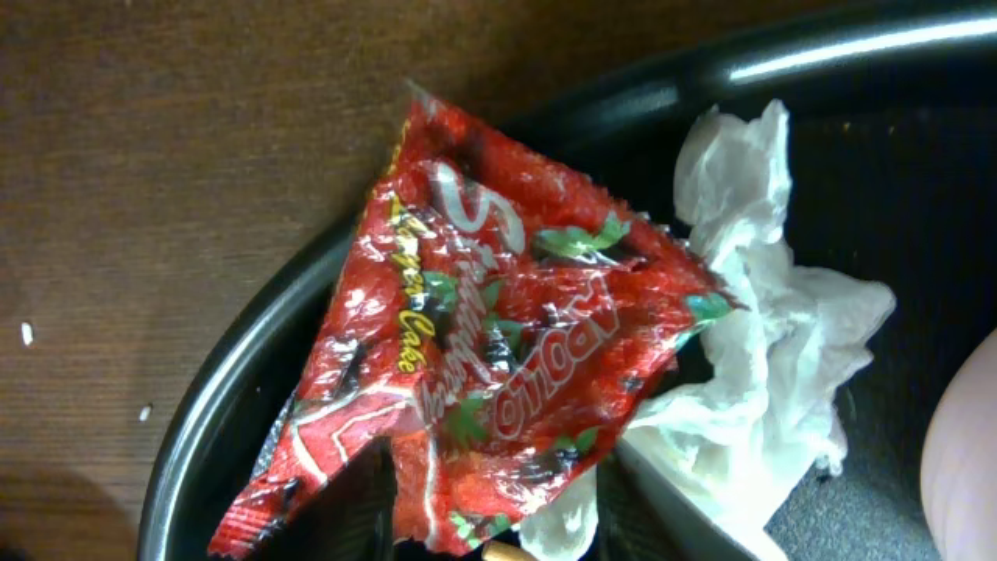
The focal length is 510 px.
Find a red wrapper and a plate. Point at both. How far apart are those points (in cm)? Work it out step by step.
Red wrapper: pixel (521, 304), depth: about 7.9 cm
Plate: pixel (877, 70), depth: about 7.5 cm
Offset across the image: about 6.4 cm
Depth offset = 7.9 - 7.5 = 0.4 cm
Straight-line distance = sqrt(offset across the image^2 + depth offset^2) = sqrt(6.4^2 + 0.4^2) = 6.4 cm
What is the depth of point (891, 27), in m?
0.07
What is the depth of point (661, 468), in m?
0.10
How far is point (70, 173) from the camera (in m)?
0.12
